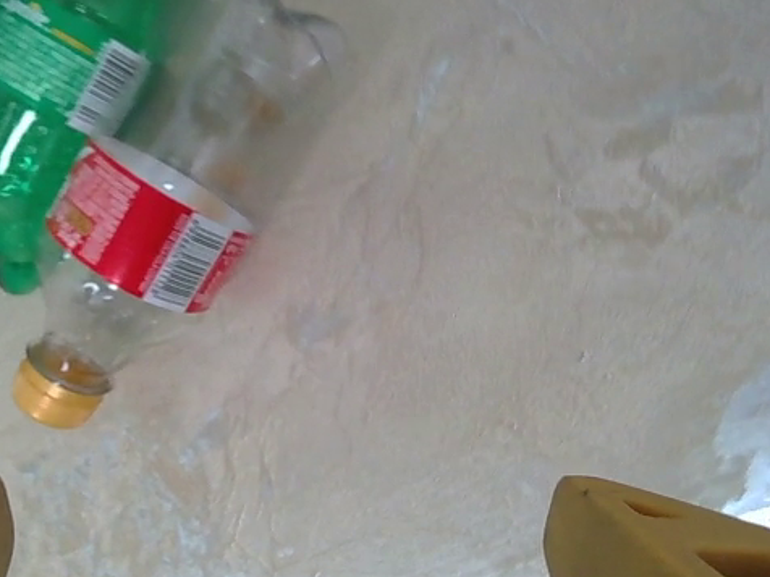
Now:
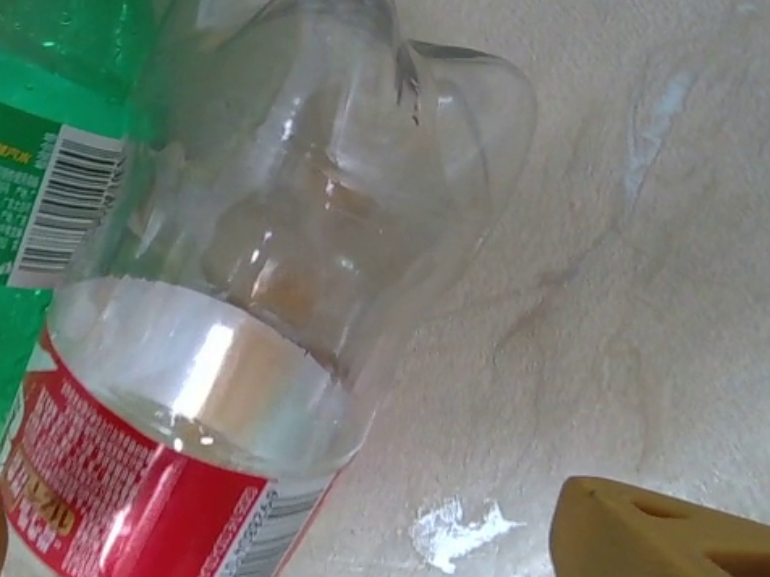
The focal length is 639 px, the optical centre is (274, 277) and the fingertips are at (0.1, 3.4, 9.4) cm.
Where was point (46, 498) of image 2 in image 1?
[77, 217]
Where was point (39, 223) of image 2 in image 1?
[90, 92]
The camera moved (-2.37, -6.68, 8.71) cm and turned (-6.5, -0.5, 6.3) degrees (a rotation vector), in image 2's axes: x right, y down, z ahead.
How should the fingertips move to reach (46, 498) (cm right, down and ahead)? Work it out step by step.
In image 1: (77, 217)
Lens distortion: small
Corrected for the turn = (77, 217) rotated by (6.5, 0.5, -6.3) degrees = (71, 165)
Shift in y = 165 - 498 = -333 px
Pixels from centre = 165 - 277 = -112 px
Depth = (focal length * move down - pixels from centre * move ahead) / shift = (639 * (-6.68) - (-112) * 8.71) / (-333) = (-4268.52 - (-975.52)) / (-333) = -3293 / (-333) = 9.9 cm
Right of the camera = (x - centre x) * depth / focal length = (46 - 274) * 9.9 / 639 = -3.5 cm
Down from the camera = (y - centre y) * depth / focal length = (498 - 277) * 9.9 / 639 = 3.4 cm
From the fingertips = (right, down, depth) - fingertips = (-3.5, 3.4, 9.9) - (0.1, 3.4, 9.4) = (-3.6, 0.0, 0.5) cm
Between the fingers? maybe
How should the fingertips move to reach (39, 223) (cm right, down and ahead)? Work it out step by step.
In image 1: (90, 92)
Lens distortion: small
Corrected for the turn = (90, 92) rotated by (6.5, 0.5, -6.3) degrees = (65, 33)
Shift in y = 33 - 223 = -190 px
Pixels from centre = 33 - 277 = -244 px
Depth = (focal length * move down - pixels from centre * move ahead) / shift = (639 * (-6.68) - (-244) * 8.71) / (-190) = (-4268.52 - (-2125.24)) / (-190) = -2143.28 / (-190) = 11.3 cm
Right of the camera = (x - centre x) * depth / focal length = (39 - 274) * 11.3 / 639 = -4.2 cm
Down from the camera = (y - centre y) * depth / focal length = (223 - 277) * 11.3 / 639 = -1.0 cm
From the fingertips = (right, down, depth) - fingertips = (-4.2, -1.0, 11.3) - (0.1, 3.4, 9.4) = (-4.3, -4.4, 1.9) cm
Between the fingers? no
